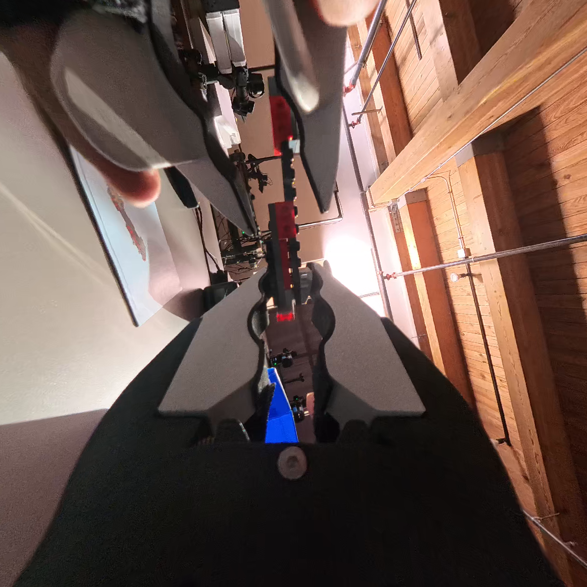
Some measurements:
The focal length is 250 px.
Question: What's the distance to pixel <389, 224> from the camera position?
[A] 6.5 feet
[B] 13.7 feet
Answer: B

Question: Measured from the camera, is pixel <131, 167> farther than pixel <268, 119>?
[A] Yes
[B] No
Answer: B

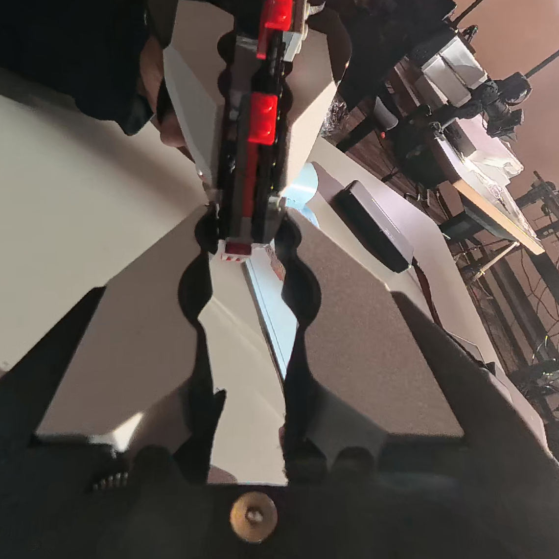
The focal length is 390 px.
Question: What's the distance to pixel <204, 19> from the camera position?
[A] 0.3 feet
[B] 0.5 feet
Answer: B

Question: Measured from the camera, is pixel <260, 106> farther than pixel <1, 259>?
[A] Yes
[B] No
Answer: B

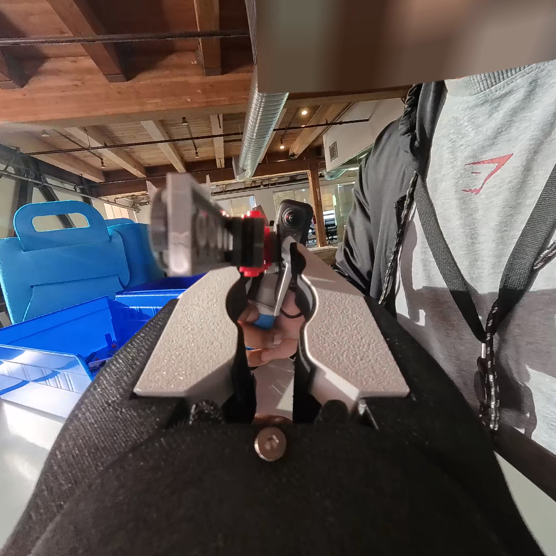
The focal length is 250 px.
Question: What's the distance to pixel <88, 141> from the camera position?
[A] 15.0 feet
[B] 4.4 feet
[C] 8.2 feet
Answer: A

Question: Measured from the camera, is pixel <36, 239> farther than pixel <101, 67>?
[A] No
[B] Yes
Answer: A

